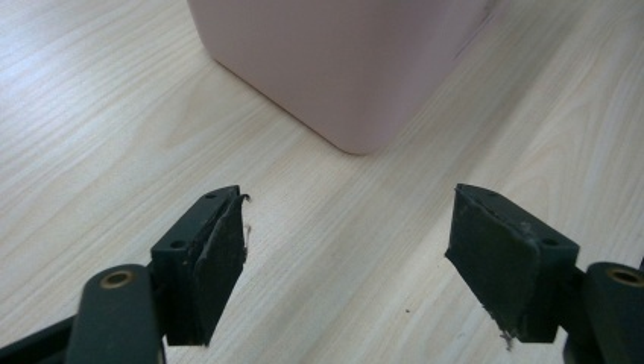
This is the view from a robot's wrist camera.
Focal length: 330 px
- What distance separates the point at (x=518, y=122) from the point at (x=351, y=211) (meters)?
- Roughly 0.132 m.
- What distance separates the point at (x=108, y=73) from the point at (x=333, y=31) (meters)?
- Roughly 0.167 m.
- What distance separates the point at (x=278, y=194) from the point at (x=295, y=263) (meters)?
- Roughly 0.039 m.
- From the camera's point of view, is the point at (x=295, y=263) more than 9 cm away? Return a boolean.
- true
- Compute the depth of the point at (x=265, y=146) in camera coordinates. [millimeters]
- Around 195 mm.
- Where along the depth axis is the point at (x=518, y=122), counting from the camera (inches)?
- Around 8.5 in.
